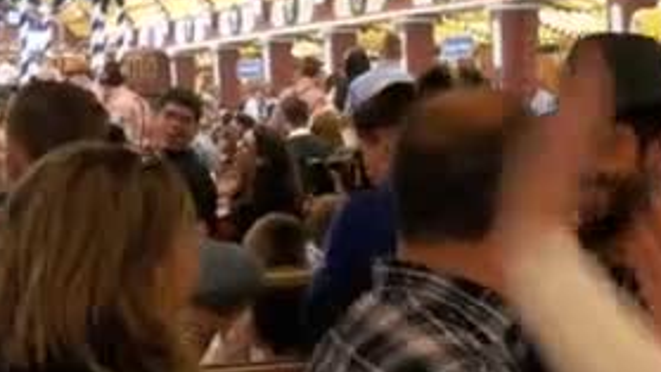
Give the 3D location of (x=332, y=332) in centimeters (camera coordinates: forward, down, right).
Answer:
(190, 17, 0)

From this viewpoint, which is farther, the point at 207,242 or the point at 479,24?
the point at 479,24

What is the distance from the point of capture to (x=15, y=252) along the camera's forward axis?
2.11 meters

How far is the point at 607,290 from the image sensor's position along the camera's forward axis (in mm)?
914

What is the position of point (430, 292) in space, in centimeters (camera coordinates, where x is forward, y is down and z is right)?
(182, 12, 11)

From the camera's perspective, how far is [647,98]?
9.30ft

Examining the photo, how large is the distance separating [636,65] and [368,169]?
1257mm

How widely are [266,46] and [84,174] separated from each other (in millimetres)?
31515

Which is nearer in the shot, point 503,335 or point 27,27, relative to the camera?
point 503,335

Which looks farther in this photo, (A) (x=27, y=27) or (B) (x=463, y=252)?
(A) (x=27, y=27)

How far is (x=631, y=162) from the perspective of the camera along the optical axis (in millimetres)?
2617

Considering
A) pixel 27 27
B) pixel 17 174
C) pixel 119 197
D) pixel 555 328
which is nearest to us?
pixel 555 328

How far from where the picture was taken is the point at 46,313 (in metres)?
2.01

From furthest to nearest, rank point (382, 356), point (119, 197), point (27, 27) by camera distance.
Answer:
point (27, 27), point (119, 197), point (382, 356)

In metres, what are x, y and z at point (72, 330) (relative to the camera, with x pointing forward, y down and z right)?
(2.00, 0.18, -0.32)

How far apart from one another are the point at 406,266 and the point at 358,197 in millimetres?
1620

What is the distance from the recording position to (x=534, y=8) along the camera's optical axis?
77.2ft

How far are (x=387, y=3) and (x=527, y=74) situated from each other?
5.65 meters

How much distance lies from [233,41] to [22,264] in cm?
3362

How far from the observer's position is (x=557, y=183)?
104cm

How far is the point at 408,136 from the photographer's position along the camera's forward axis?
1851 millimetres

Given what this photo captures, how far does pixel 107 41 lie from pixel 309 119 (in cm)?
1431

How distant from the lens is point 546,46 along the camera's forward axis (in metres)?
26.9
